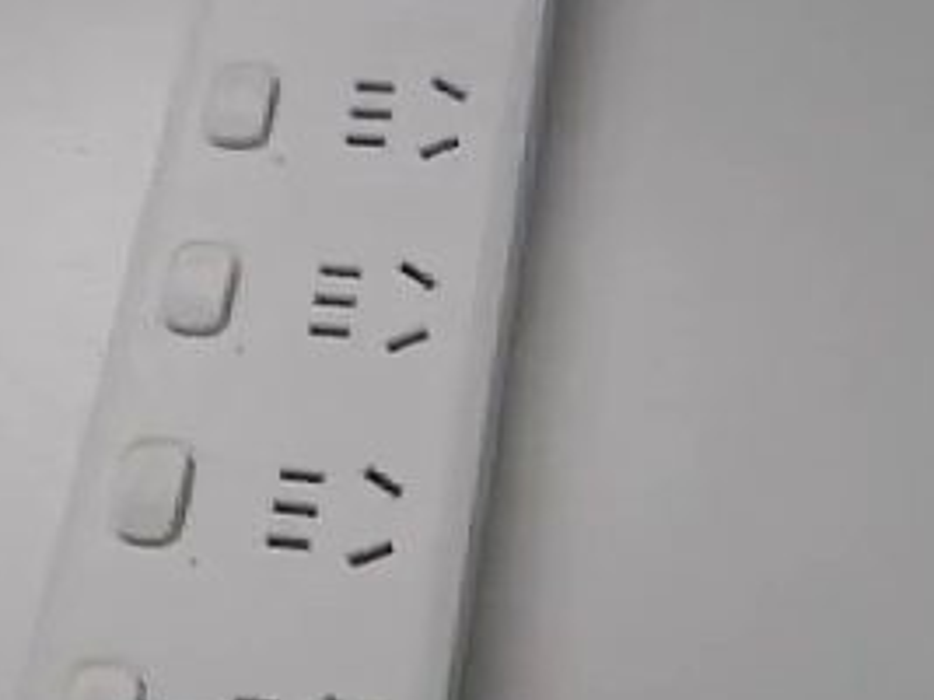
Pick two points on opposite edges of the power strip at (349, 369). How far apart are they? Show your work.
Physical span: about 7.3 cm
Edges: (122, 311), (494, 407)
Apparent span = sqrt((494 - 122)^2 + (407 - 311)^2) = 384 px
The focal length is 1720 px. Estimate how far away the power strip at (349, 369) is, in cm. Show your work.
Distance from the camera = focal length * physical span / apparent span = 1720 * 7.3 / 384 = 32.7 cm
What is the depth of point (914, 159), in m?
0.347
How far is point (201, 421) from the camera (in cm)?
30.9
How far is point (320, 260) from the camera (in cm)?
31.9
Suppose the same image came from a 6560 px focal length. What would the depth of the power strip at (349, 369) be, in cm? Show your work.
Distance from the camera = focal length * physical span / apparent span = 6560 * 7.3 / 384 = 124.7 cm
